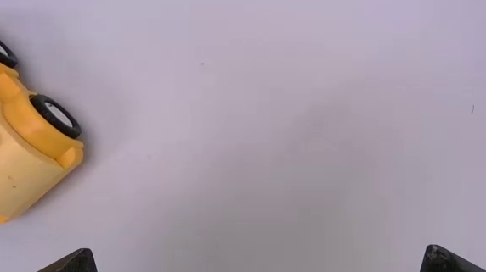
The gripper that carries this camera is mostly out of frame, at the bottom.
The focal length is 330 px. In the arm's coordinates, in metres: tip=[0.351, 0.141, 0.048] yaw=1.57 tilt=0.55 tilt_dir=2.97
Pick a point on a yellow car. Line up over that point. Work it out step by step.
Yellow car: pixel (32, 147)
Where the gripper would land: (244, 222)
Offset right in the picture ~ -0.093 m
Offset up in the picture ~ 0.039 m
Picture right, in the arm's axes = (cos(yaw), sin(yaw)) = (cos(1.57), sin(1.57)) = (0.001, 1.000)
Picture up, in the arm's axes = (-sin(yaw), cos(yaw)) = (-1.000, 0.001)
Move = offset right * picture right + offset up * picture up = -0.093 * (0.001, 1.000) + 0.039 * (-1.000, 0.001) = (-0.039, -0.093) m
Target = tip + move = (0.351, 0.141) + (-0.039, -0.093) = (0.312, 0.048) m
Distance to move = sqrt((-0.039)**2 + (-0.093)**2) = 0.101 m
Lined up already (within 0.02 m)? 0.101 >= 0.02, so no
